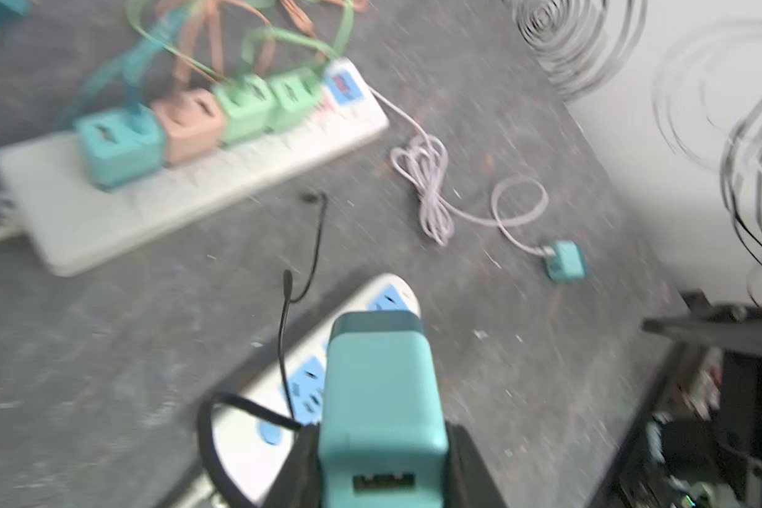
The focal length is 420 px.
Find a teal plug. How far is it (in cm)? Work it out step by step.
Location: (123, 139)
Opposite edges: (113, 108), (133, 179)
Span in the image = sqrt((133 - 113)**2 + (179 - 108)**2) = 74 px
True span ~ 4.4 cm
Depth = focal length * true span / span in the image = 420 * 4.4 / 74 = 25.0 cm
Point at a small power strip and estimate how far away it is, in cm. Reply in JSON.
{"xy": [86, 224], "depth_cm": 26.1}
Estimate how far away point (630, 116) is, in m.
0.69
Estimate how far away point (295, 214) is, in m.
0.37
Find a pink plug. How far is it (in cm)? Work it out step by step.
Location: (189, 116)
Opposite edges: (182, 91), (200, 156)
Span in the image = sqrt((200 - 182)**2 + (156 - 91)**2) = 67 px
True span ~ 4.4 cm
Depth = focal length * true span / span in the image = 420 * 4.4 / 67 = 27.6 cm
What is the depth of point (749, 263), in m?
0.64
